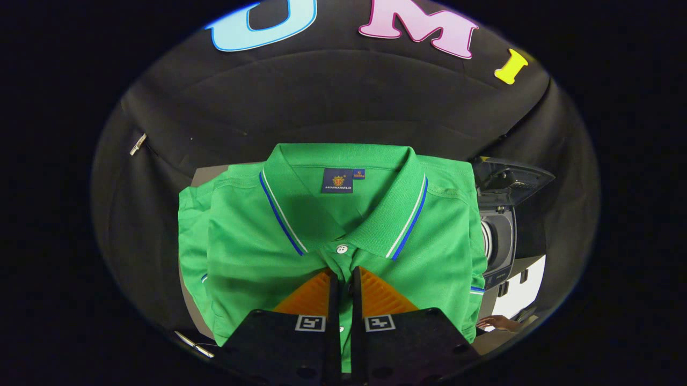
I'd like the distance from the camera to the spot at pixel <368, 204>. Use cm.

approx. 16 centimetres

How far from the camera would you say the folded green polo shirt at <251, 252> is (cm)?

approx. 14 centimetres

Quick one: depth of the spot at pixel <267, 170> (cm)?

approx. 17 centimetres

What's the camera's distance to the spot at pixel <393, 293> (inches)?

approx. 4 inches

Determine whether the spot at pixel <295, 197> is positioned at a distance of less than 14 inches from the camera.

yes

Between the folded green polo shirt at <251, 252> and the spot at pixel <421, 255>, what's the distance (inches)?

approx. 6 inches

